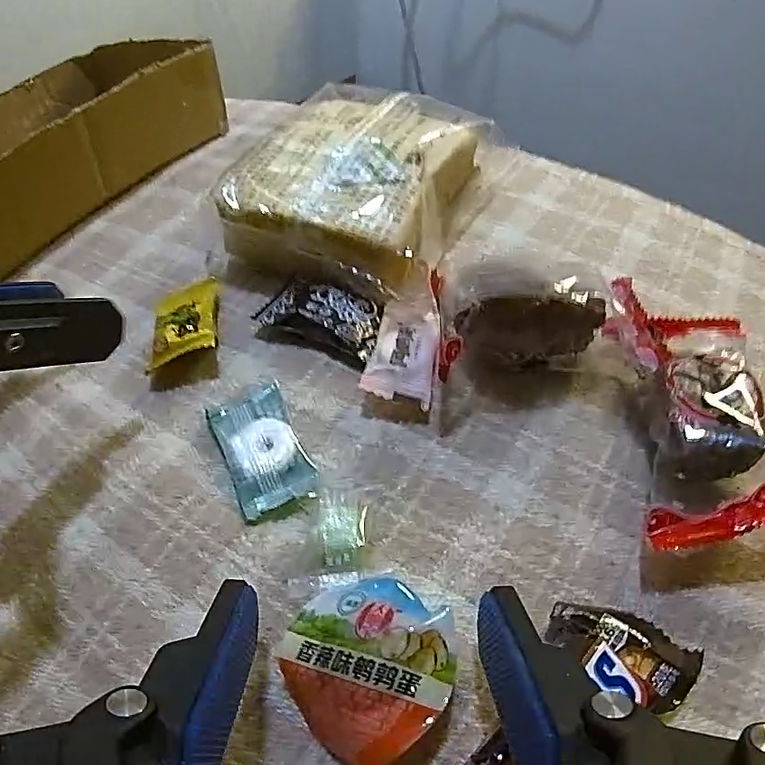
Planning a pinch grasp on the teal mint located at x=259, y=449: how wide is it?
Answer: about 23mm
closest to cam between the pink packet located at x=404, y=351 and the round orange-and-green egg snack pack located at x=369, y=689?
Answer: the round orange-and-green egg snack pack
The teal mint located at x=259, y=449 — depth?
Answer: about 163mm
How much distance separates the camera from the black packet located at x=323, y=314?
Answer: about 186mm
